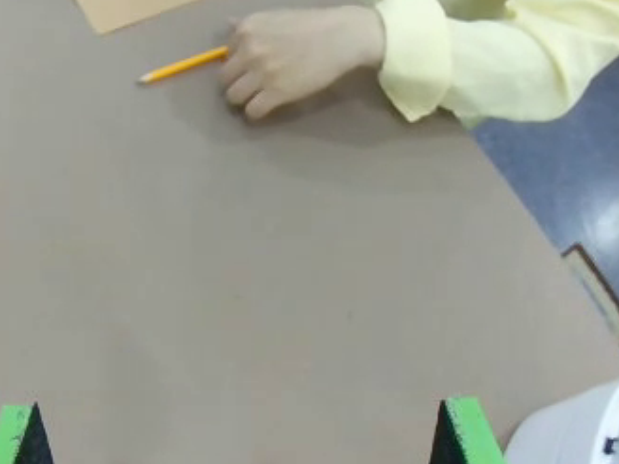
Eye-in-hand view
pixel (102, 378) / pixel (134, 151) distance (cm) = 19
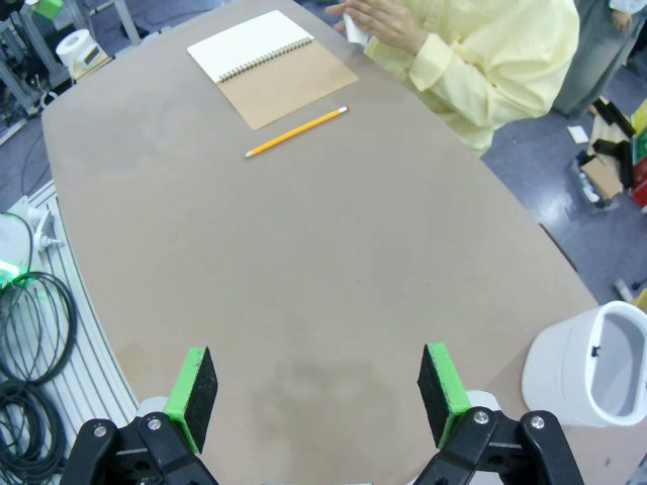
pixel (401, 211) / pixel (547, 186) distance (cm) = 151
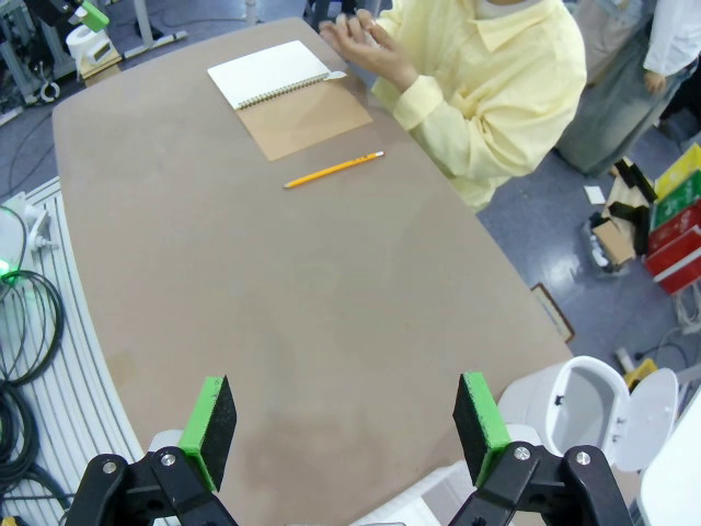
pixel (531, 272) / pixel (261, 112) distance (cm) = 144
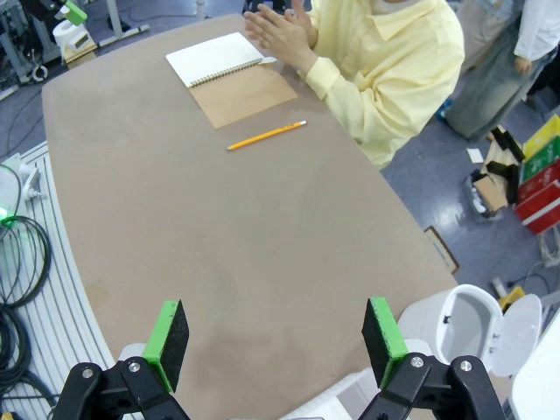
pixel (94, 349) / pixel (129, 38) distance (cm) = 228
